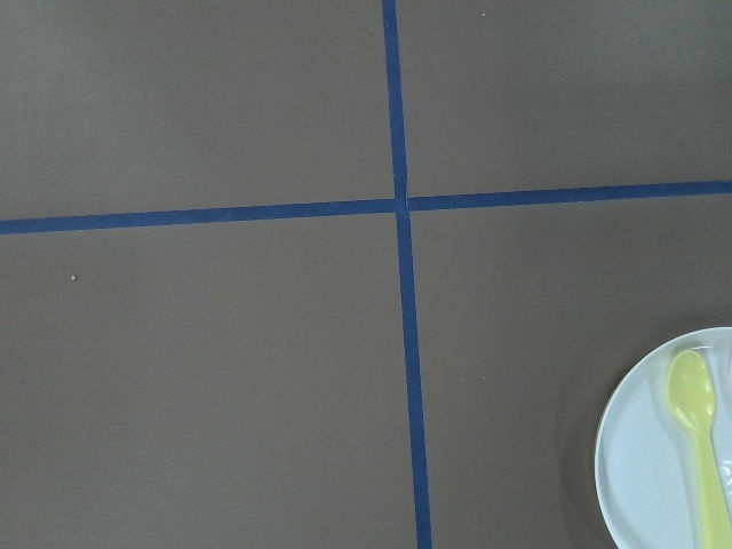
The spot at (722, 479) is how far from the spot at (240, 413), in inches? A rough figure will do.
13 in.
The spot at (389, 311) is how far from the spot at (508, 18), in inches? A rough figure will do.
9 in.
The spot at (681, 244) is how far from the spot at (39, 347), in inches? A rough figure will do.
18 in.
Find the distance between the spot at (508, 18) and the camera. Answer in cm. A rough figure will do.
39 cm.
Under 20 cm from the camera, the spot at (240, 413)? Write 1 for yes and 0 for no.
0
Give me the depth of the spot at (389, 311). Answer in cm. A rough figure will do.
38 cm.
